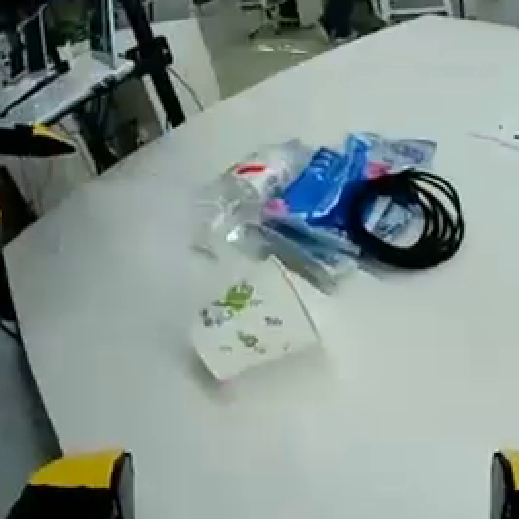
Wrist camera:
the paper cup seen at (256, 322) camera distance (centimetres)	27
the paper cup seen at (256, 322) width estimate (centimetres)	8
